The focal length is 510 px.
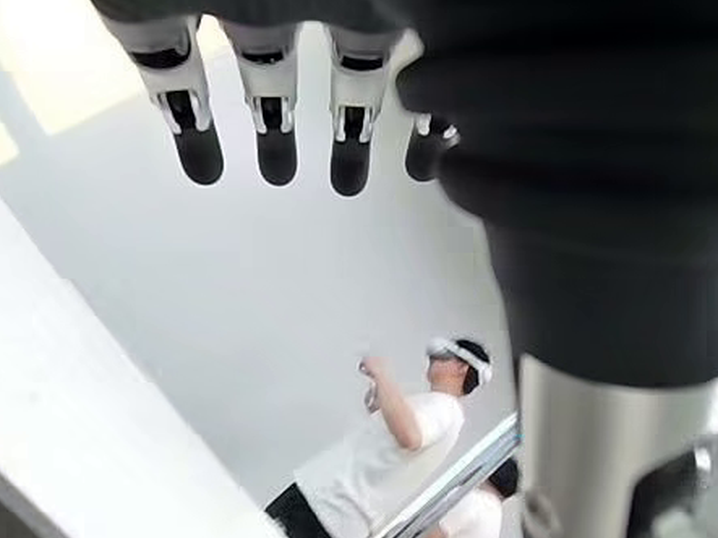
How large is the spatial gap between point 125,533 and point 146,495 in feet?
0.432

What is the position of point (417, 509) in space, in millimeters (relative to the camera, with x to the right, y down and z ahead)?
(43, 177, 368)

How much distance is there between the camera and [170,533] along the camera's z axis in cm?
54.4

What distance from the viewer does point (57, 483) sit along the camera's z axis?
0.388 metres

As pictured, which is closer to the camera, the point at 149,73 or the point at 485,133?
the point at 485,133

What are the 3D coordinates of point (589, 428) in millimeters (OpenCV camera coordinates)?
(54, 37, 118)

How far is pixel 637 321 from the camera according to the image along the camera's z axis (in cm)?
8.5

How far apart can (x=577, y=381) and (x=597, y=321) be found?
0.086 feet

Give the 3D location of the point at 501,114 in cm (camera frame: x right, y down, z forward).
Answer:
(1.8, -1.9, 6.3)

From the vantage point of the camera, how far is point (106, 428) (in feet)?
1.965

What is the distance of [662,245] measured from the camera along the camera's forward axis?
6.4cm

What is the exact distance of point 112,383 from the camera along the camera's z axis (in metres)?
0.775

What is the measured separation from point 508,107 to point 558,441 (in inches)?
3.83

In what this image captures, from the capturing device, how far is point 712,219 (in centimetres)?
6.0

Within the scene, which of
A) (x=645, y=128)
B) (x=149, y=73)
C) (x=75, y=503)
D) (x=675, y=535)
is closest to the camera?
(x=645, y=128)

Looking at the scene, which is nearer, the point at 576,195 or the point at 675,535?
the point at 576,195

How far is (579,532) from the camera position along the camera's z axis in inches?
6.42

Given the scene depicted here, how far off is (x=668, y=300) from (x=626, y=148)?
0.099ft

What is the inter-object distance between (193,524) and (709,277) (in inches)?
28.07

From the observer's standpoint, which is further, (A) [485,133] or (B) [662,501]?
(B) [662,501]

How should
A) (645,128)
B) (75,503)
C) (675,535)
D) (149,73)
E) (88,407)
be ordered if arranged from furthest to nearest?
(88,407)
(75,503)
(675,535)
(149,73)
(645,128)

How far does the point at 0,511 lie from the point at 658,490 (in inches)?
12.91

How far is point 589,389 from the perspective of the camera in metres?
0.109
